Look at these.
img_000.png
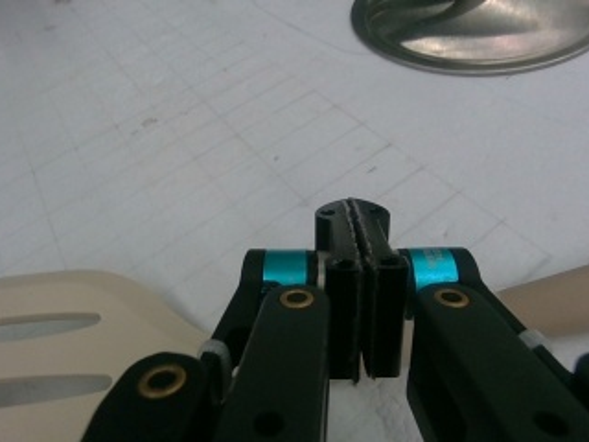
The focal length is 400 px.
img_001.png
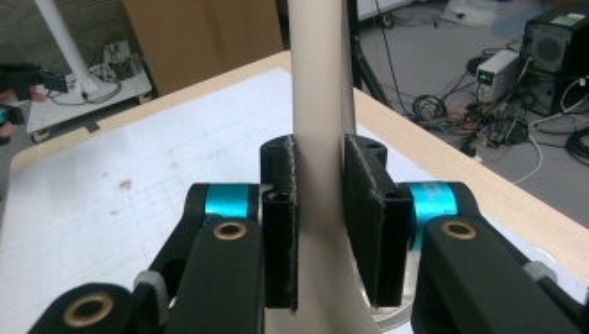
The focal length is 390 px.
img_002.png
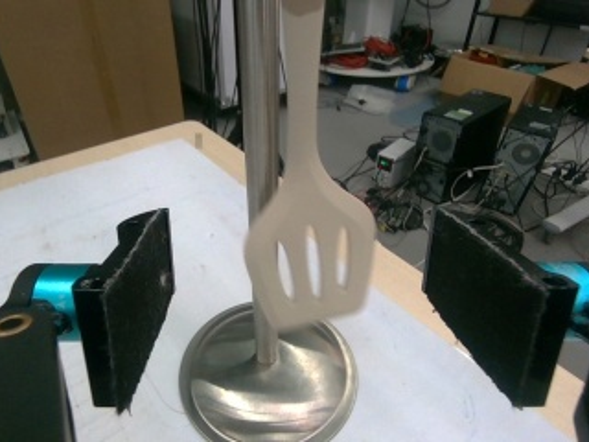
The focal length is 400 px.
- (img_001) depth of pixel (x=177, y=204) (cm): 49.7
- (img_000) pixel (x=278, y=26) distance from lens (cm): 26.1
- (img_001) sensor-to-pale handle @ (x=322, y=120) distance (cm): 9.9
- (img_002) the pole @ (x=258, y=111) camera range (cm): 19.4
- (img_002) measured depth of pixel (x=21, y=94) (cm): 163.0
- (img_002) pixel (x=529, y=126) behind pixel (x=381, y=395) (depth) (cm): 116.3
